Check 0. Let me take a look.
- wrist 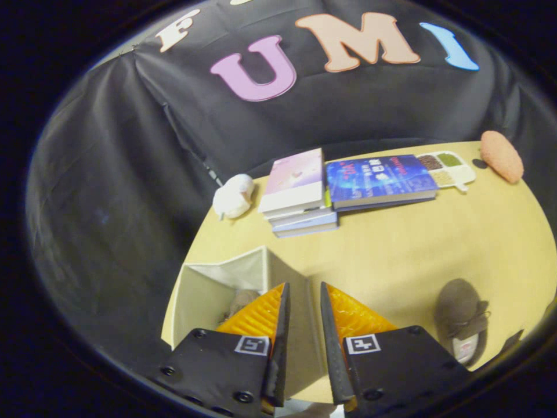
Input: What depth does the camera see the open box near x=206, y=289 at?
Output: 0.341 meters
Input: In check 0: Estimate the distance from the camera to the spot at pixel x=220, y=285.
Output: 0.373 meters
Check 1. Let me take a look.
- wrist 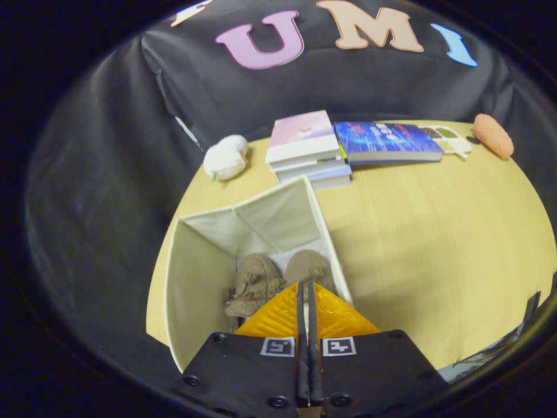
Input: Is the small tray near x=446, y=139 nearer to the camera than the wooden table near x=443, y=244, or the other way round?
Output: The wooden table
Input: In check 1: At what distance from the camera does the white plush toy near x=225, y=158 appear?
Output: 0.504 meters
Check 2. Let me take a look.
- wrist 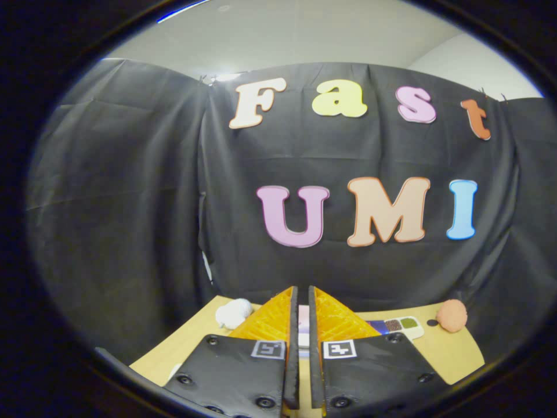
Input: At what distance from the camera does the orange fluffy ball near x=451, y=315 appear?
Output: 0.363 meters
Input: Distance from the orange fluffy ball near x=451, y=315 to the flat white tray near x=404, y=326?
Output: 0.206 meters
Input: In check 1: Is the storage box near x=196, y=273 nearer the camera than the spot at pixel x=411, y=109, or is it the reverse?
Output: The storage box near x=196, y=273
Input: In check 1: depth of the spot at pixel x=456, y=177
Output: 0.299 meters
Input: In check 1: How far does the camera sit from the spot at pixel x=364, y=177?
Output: 0.395 meters
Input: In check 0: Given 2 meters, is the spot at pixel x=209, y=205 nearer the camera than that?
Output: Yes
